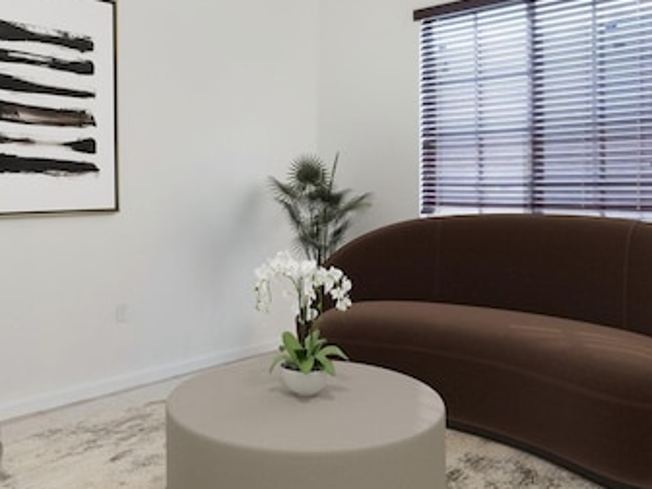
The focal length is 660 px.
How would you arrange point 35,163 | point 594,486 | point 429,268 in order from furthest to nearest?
1. point 429,268
2. point 35,163
3. point 594,486

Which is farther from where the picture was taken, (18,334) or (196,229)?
(196,229)

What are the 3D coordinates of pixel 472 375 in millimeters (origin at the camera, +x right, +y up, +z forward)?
(670, -600, 3224)

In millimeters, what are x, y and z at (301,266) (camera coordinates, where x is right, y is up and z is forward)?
(-92, -73, 2317)

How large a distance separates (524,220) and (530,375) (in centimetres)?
114

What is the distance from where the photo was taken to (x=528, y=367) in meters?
3.05

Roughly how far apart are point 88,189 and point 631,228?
2.92m

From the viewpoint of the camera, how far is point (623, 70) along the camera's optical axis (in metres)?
3.90

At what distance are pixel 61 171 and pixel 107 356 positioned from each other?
3.72ft

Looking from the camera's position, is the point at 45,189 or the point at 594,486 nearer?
the point at 594,486

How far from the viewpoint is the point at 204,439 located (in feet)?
6.68

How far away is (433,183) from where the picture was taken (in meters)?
4.72

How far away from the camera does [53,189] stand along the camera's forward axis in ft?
11.5

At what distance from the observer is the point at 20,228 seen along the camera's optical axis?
3.40 metres

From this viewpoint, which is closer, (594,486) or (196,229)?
(594,486)

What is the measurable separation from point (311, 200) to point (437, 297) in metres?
1.22

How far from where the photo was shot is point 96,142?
3.69 m

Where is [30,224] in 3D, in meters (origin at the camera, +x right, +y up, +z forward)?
(-1.62, 0.11, 3.45)

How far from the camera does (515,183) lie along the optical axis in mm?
4375

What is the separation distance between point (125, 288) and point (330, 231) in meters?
1.66

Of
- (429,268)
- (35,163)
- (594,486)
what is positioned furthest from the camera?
(429,268)

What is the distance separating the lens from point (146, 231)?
4.05 metres

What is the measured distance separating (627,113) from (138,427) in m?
3.19
